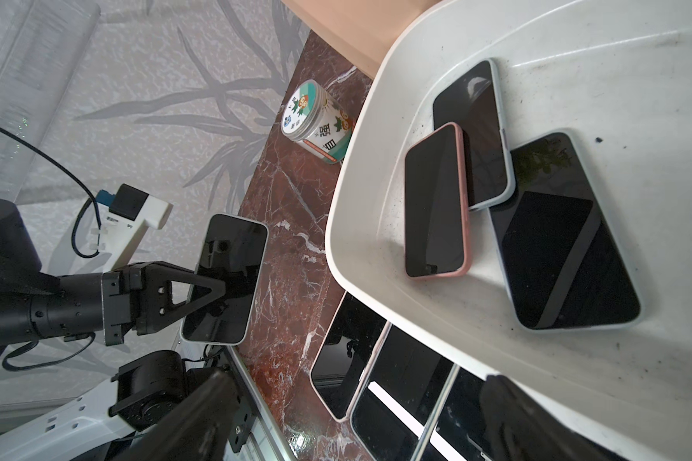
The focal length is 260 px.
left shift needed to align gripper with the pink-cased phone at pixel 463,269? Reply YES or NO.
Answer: NO
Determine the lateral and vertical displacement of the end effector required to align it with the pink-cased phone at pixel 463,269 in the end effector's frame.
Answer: right by 9.0 cm / down by 3.9 cm
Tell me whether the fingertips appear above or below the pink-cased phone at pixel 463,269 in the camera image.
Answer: below
